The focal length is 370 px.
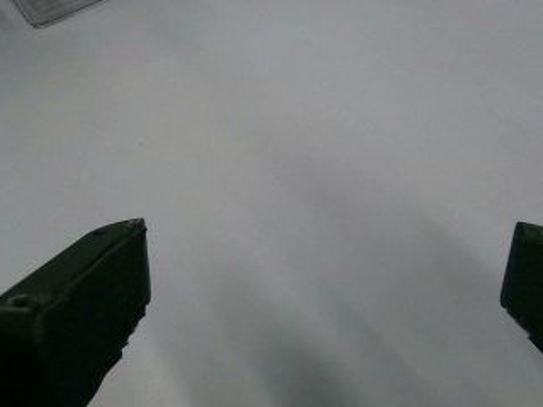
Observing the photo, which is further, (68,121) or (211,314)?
(68,121)

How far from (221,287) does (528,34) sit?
0.239 metres

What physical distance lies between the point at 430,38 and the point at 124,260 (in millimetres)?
231

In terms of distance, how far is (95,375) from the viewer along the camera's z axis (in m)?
0.069

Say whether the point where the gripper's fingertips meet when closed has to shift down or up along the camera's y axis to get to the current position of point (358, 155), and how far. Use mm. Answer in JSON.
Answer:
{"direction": "up", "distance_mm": 31}

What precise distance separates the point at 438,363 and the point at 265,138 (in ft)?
0.424

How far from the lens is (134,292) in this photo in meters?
0.083

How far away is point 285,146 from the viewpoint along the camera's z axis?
190 mm

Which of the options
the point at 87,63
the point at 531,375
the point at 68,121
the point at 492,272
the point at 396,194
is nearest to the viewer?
the point at 531,375

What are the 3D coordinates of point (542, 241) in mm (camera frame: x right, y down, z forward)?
(58, 8, 76)

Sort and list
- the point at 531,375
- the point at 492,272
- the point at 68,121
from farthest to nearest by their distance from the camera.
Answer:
the point at 68,121 → the point at 492,272 → the point at 531,375

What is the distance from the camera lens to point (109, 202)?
182mm

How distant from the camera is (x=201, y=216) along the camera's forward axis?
17.2cm

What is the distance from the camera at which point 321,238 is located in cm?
15.9

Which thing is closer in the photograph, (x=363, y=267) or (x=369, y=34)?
(x=363, y=267)

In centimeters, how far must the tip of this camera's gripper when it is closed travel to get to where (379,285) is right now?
5.1

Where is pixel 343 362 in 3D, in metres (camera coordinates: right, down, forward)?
(0.026, 0.057, 0.130)

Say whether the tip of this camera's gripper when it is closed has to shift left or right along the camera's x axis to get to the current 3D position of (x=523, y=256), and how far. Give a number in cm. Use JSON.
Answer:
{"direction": "right", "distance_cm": 4.3}

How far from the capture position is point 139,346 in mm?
142

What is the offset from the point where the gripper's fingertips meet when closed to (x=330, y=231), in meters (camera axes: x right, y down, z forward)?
(0.012, 0.006, 0.048)

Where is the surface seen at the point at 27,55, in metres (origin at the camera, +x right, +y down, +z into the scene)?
(-0.167, -0.102, 0.259)

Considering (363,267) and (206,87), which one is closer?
(363,267)

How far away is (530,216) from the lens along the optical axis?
0.154 m

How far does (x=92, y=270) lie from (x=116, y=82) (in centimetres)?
19.7

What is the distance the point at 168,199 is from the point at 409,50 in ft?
0.558

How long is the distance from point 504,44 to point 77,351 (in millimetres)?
264

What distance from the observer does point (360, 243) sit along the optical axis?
155 mm
